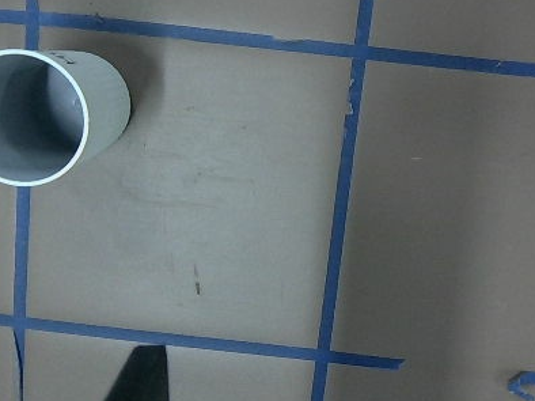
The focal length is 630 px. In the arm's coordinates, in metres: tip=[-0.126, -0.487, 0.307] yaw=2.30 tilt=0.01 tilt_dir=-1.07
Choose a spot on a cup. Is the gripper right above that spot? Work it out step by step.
Cup: at (29, 113)
Where the gripper would land: (332, 166)
Offset right in the image ≈ -0.221 m
Offset up in the image ≈ 0.045 m
Image right, in the arm's axes = (cos(yaw), sin(yaw)) = (cos(2.30), sin(2.30)) = (-0.666, 0.746)
Image up, in the arm's axes = (-sin(yaw), cos(yaw)) = (-0.746, -0.666)
Move = offset right × image right + offset up × image up = -0.221 × (-0.666, 0.746) + 0.045 × (-0.746, -0.666) = (0.114, -0.195) m
Target = tip + move = (-0.126, -0.487) + (0.114, -0.195) = (-0.012, -0.682) m
Length of the move = √(0.114² + (-0.195)²) = 0.226 m
Lined up (within 0.02 m)? 0.226 ≥ 0.02, so no
